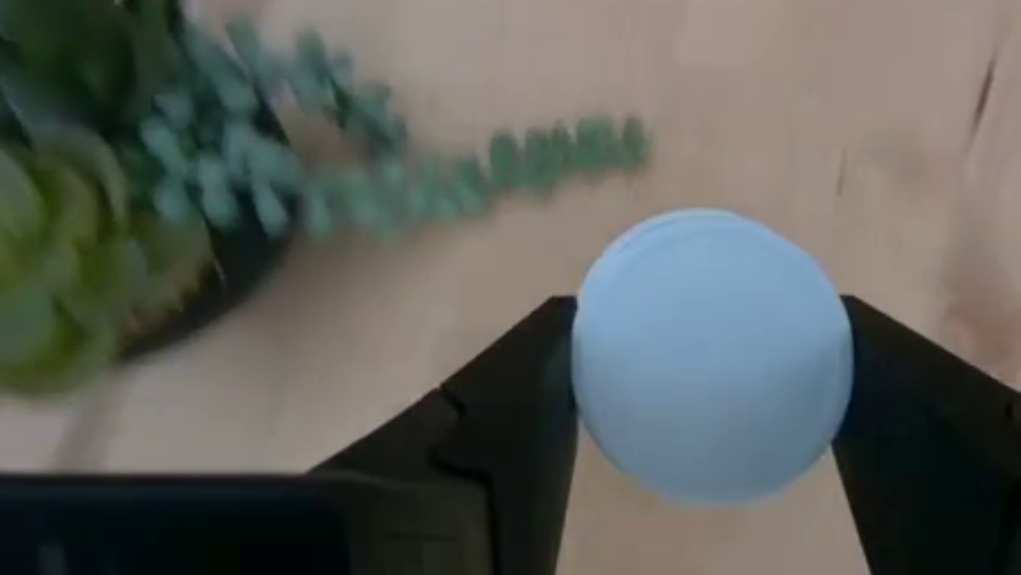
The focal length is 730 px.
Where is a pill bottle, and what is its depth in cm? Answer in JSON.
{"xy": [713, 355], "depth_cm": 8.9}
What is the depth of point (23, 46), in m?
0.143
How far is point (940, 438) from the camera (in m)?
0.067
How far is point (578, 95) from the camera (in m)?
0.233
